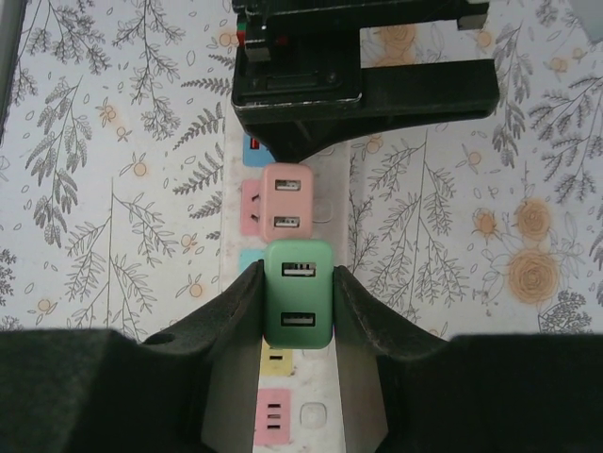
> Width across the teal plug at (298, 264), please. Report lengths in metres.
0.019 m wide.
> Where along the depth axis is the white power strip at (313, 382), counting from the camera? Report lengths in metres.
Depth: 0.225 m.
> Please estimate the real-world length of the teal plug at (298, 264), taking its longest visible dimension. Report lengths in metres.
It's 0.039 m long.
